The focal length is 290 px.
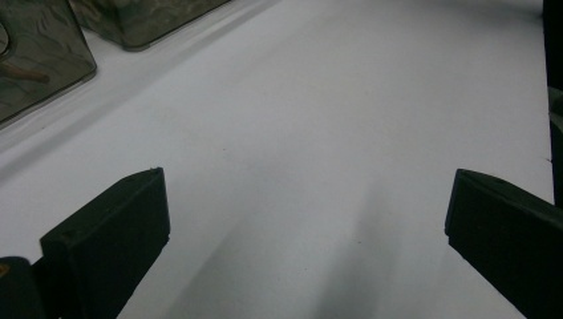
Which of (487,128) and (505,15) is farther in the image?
(505,15)

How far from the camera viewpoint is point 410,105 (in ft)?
0.638

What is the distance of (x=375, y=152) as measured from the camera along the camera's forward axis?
6.50 inches

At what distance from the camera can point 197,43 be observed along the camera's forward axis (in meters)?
0.211

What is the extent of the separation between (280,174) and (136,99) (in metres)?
0.099

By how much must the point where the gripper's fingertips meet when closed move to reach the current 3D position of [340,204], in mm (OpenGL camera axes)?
(19, -14, -28)

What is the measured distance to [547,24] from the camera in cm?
29.5

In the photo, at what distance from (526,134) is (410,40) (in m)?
0.117

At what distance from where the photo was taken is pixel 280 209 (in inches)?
5.37

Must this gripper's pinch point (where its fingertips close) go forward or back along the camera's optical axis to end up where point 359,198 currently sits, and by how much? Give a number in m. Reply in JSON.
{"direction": "forward", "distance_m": 0.031}

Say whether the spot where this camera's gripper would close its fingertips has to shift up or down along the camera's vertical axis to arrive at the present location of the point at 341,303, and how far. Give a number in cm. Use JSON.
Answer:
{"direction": "down", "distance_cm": 5.0}

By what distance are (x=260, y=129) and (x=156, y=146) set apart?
0.057 metres

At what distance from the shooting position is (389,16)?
273 mm

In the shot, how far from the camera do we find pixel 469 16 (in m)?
0.293

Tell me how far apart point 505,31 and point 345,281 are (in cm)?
30.8

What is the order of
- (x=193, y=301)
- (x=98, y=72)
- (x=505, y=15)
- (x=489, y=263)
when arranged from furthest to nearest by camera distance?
1. (x=505, y=15)
2. (x=98, y=72)
3. (x=193, y=301)
4. (x=489, y=263)

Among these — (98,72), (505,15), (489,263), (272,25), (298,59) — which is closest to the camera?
(489,263)

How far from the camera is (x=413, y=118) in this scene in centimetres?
18.7

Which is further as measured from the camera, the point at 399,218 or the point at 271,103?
the point at 271,103

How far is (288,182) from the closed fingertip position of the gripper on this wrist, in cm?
3.3

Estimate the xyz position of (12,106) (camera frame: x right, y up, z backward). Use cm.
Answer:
(-13.7, 2.7, -14.6)

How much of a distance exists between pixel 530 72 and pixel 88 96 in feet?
1.084

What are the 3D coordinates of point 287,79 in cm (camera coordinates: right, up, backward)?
(0.4, 5.5, -19.7)

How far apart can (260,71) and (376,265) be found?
141 mm

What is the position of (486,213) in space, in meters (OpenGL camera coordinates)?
(0.047, -0.012, -0.066)

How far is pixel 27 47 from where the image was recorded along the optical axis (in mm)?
140

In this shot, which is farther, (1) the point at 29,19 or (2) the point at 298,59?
(2) the point at 298,59
